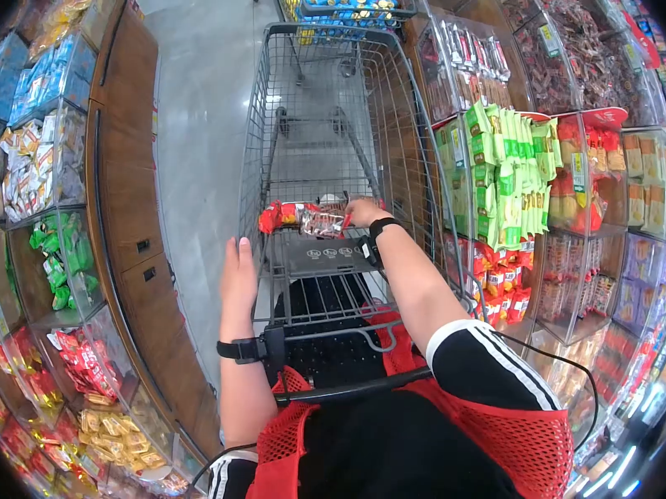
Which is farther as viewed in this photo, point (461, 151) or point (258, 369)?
point (461, 151)

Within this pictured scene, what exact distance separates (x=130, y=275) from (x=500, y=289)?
4.251 ft

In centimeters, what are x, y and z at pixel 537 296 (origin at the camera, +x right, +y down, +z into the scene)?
(65.2, 15.8, 61.2)

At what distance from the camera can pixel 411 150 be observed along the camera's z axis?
0.819 metres

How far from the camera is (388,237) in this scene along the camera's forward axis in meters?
0.449

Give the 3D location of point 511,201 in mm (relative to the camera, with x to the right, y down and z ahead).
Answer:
(372, -97, 432)

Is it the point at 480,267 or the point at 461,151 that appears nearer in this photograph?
the point at 461,151

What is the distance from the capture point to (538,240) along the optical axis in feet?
1.920

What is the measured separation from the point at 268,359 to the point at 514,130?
688 millimetres

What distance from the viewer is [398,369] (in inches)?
17.85

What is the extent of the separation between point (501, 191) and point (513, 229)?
13.0cm

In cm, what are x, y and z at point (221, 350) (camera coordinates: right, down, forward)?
(-15.9, 14.7, 32.4)

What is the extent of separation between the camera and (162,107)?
3.262 ft

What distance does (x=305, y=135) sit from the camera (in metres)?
1.244

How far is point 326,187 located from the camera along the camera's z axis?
4.715 feet

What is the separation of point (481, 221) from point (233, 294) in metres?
0.504

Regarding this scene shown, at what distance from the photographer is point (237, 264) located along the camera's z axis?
37.1cm

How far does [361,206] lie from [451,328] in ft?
1.132

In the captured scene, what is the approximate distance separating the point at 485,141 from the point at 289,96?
1.111m

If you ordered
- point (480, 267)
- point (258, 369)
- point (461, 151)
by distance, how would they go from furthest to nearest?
point (480, 267), point (461, 151), point (258, 369)

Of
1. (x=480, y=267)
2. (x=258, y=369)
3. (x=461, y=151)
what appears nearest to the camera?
(x=258, y=369)

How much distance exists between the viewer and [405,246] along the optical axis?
41.0 cm
